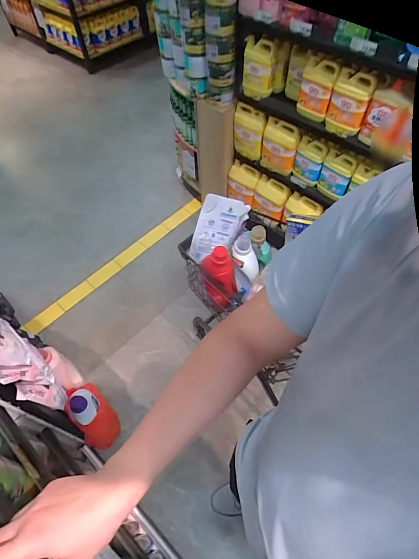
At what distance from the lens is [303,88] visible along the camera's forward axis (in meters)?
1.540

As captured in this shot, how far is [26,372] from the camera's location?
86.6 centimetres

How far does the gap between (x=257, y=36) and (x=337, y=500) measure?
1991mm

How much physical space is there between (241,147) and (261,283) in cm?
120.0

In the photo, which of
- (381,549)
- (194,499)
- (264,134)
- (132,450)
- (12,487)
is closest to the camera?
(381,549)

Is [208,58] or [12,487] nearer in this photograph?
[12,487]

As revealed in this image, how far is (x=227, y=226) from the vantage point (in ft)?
4.108

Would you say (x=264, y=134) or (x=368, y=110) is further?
(x=264, y=134)

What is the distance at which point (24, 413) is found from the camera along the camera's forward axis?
0.962m

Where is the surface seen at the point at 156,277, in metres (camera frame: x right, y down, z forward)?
(-0.327, -0.012, 2.068)

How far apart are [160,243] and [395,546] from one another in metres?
2.077

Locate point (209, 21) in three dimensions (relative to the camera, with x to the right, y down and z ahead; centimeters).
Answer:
(0.2, -143.0, 183.8)

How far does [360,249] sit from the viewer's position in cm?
29.7

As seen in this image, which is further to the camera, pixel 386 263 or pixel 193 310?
pixel 193 310

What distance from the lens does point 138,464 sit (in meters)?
0.399

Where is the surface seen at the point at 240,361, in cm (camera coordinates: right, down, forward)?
(4.3, 11.3, 45.4)

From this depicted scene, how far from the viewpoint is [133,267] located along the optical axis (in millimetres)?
2111

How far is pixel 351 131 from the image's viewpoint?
1.511m

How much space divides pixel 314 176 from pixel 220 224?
839mm

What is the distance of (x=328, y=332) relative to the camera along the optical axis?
1.103ft

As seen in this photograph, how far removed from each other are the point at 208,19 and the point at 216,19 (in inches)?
3.33

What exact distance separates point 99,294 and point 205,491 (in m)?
1.149

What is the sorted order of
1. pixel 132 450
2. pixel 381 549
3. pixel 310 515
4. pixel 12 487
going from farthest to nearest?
pixel 12 487 > pixel 132 450 > pixel 310 515 > pixel 381 549
